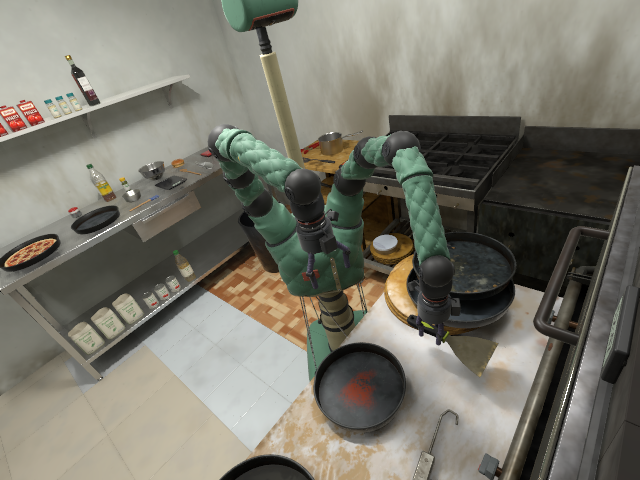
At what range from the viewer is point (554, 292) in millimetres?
535

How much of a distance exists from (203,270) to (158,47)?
1.755m

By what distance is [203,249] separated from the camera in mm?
2995

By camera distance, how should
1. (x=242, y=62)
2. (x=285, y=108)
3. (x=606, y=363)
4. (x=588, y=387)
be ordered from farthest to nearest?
1. (x=242, y=62)
2. (x=285, y=108)
3. (x=588, y=387)
4. (x=606, y=363)

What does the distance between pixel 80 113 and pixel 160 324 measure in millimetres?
1555

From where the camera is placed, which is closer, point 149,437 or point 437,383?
point 437,383

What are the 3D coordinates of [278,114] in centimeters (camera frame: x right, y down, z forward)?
(-14.2, -43.0, 115.5)

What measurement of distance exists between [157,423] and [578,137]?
274.4cm

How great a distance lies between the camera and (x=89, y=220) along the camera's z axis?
223.1 centimetres

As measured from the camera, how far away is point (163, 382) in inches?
85.03

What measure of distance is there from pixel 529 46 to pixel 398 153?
1336mm

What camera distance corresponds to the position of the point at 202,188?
10.318 ft

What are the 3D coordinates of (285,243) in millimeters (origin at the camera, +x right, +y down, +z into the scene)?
(-133, 14, 1300)

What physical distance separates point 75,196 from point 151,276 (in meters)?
0.814

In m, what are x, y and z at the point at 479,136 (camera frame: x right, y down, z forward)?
(0.930, -0.603, 1.965)

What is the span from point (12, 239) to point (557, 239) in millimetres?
3117

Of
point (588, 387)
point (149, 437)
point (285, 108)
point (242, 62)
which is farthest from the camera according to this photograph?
point (242, 62)

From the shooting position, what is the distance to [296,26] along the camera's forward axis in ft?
7.947

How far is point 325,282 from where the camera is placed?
1357mm

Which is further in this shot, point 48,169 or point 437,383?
point 48,169

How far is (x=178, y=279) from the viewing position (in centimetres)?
270.2

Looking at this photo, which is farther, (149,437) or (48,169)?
(48,169)

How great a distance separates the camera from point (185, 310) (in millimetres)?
2684
